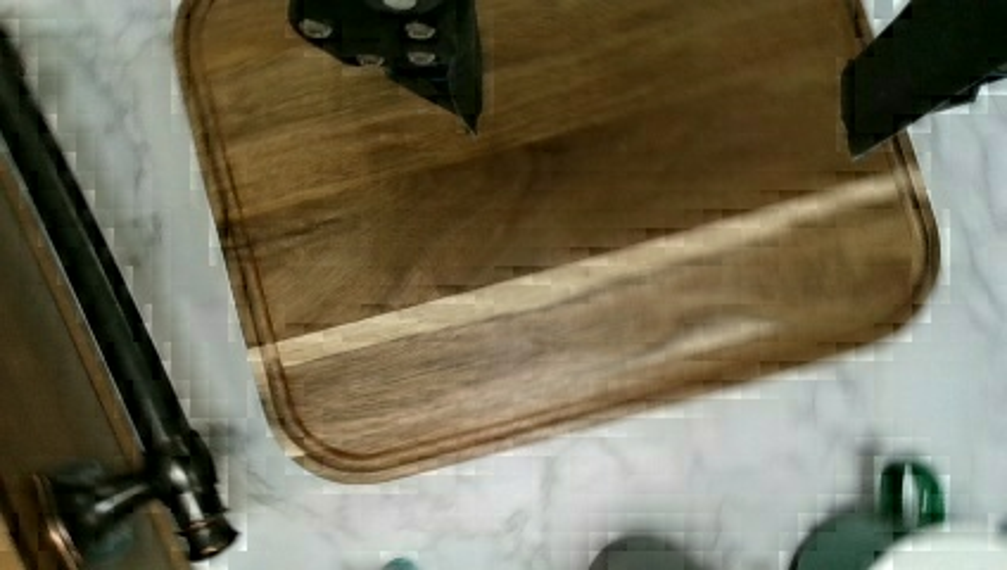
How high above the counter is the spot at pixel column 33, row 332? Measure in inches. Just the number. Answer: 1.9
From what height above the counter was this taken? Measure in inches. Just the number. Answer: 16.6
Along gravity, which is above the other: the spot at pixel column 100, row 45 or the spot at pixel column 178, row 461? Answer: spot at pixel column 178, row 461
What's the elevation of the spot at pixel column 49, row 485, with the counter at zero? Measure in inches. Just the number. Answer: 3.8
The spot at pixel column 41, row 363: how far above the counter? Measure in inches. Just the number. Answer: 2.1
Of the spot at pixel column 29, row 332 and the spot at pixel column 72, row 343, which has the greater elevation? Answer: spot at pixel column 29, row 332
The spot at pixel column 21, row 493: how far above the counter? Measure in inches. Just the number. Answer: 4.3
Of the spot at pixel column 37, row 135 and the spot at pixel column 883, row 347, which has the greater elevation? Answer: spot at pixel column 37, row 135
